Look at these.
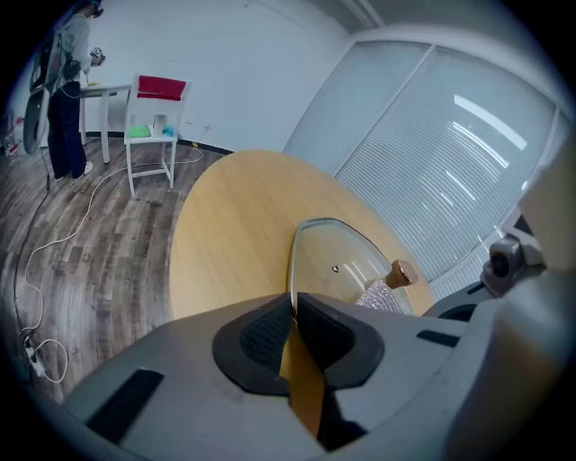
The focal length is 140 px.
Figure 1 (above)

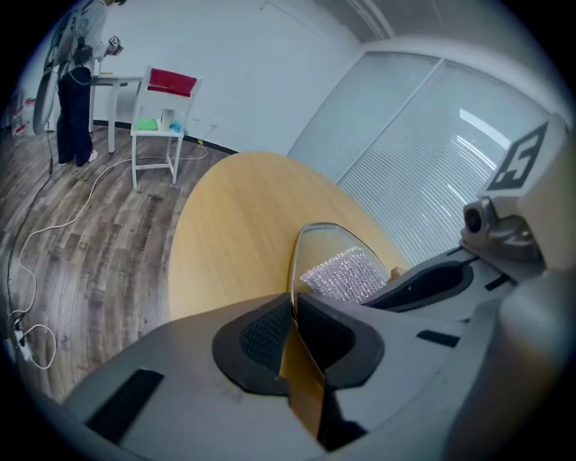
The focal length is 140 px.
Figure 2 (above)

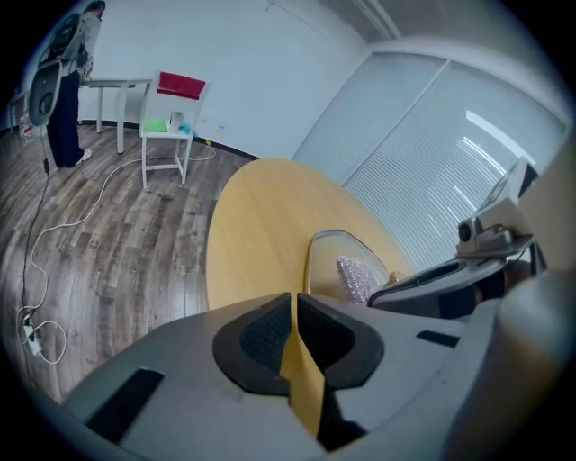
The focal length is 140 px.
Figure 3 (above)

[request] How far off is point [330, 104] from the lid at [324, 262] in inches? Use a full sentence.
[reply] A straight line from the lid at [324, 262] to point [330, 104] would be 84 inches long.
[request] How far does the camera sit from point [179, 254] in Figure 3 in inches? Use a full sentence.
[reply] Point [179, 254] in Figure 3 is at a depth of 28 inches.
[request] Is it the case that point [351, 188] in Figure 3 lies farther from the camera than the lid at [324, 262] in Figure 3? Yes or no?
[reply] Yes.
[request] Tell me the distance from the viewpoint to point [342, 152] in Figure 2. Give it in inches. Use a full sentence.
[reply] The distance from the camera to point [342, 152] in Figure 2 is 44 inches.
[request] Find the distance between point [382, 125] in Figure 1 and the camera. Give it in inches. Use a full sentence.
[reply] The distance between the lens and point [382, 125] in Figure 1 is 30 inches.
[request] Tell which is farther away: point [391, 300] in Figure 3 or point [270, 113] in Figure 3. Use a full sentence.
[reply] Of point [391, 300] in Figure 3 and point [270, 113] in Figure 3, the one farther from the camera is point [270, 113] in Figure 3.
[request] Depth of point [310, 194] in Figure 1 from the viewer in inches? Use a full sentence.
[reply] Looking through the camera, point [310, 194] in Figure 1 is about 13 inches away.
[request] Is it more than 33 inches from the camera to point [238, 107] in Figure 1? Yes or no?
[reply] Yes.
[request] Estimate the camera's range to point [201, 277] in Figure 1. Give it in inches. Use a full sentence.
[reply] From where the picture was taken, point [201, 277] in Figure 1 is about 4 inches away.
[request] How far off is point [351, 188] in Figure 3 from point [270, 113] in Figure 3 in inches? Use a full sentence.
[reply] The 3D distance between point [270, 113] in Figure 3 and point [351, 188] in Figure 3 comes to 58 inches.
